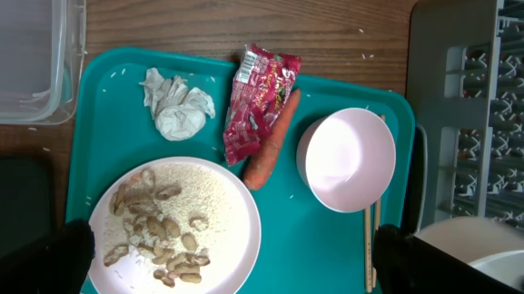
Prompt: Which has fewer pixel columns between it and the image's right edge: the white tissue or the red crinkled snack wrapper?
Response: the red crinkled snack wrapper

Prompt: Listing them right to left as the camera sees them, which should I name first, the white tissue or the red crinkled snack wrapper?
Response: the red crinkled snack wrapper

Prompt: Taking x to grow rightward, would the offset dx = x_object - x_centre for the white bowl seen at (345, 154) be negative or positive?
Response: positive

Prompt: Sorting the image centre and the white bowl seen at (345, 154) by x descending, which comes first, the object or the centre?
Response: the object

